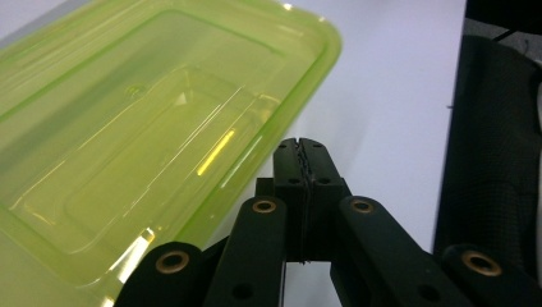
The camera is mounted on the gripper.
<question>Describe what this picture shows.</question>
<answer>A black robotic gripper with closed jaws is positioned over a white table beside a translucent yellow-green plastic container.</answer>
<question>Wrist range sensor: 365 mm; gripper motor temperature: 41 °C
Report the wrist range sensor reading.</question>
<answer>365 mm</answer>
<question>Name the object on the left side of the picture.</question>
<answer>A translucent yellow-green plastic container.</answer>
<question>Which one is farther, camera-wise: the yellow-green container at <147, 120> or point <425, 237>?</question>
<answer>the yellow-green container at <147, 120></answer>
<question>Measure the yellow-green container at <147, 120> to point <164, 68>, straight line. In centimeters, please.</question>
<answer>approx. 4.3 cm</answer>
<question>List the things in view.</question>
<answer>A translucent yellow-green container, a black gripper, a white table and a dark textured object beside the table.</answer>
